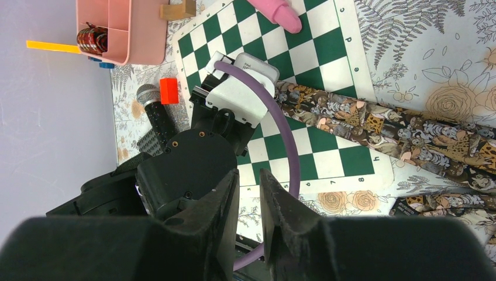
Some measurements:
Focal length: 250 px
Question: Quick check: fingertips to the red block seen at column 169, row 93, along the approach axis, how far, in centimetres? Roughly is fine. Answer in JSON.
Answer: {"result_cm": 31}

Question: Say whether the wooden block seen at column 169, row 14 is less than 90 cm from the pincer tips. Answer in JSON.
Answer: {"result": true}

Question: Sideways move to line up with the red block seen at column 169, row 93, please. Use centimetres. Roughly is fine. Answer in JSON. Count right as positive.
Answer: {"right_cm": -16}

